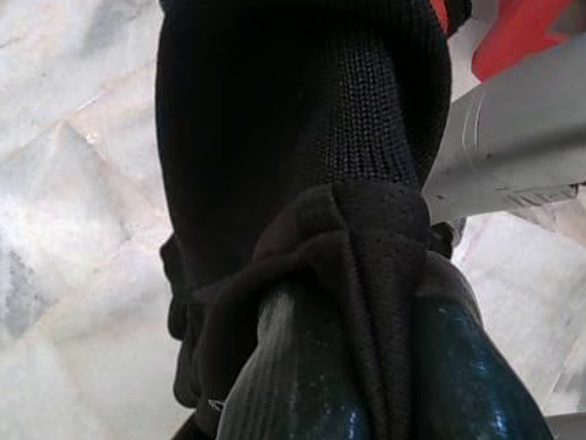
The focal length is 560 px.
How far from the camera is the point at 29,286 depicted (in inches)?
34.05

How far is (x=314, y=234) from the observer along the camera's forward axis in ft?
0.254

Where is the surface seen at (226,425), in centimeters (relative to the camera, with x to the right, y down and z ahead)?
(-0.7, 2.3, 6.3)

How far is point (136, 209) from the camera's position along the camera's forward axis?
0.920 metres

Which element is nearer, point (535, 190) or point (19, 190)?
point (535, 190)

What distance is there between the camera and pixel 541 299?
89.5cm

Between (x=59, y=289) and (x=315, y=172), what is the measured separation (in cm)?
86.3

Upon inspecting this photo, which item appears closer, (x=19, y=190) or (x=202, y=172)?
(x=202, y=172)

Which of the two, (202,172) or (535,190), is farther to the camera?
(535,190)

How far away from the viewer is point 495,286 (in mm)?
901

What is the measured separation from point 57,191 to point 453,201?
71.2cm

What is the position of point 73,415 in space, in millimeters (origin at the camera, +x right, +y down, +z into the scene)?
(-312, 281, 803)

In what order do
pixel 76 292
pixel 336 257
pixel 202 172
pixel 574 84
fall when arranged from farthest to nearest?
1. pixel 76 292
2. pixel 574 84
3. pixel 202 172
4. pixel 336 257

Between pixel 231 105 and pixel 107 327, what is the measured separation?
2.635ft

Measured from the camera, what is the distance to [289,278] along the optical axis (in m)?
0.078

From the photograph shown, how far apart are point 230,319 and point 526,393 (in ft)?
0.165

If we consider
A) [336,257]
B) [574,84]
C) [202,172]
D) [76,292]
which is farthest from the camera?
[76,292]

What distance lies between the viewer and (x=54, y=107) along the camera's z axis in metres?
0.973

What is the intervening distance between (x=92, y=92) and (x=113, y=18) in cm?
15.8

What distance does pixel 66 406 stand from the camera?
80.8 cm

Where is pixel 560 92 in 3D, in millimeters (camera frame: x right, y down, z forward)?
(156, -74, 317)

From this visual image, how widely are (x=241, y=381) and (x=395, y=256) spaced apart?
2.4 cm

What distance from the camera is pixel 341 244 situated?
0.071 metres
